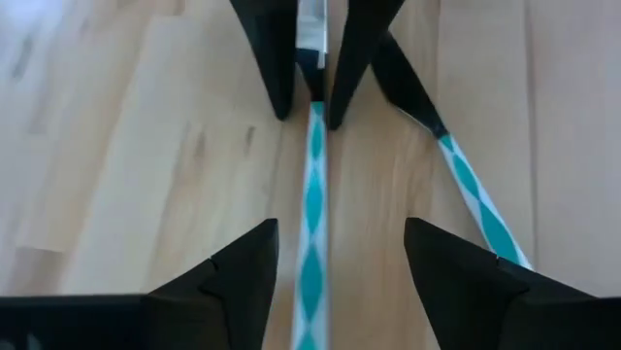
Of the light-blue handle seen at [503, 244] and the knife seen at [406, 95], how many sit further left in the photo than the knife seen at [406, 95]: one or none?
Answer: None.
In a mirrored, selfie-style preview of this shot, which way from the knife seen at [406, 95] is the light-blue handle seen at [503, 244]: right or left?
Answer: Left.
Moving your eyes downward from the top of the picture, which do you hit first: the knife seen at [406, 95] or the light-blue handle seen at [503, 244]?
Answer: The knife.
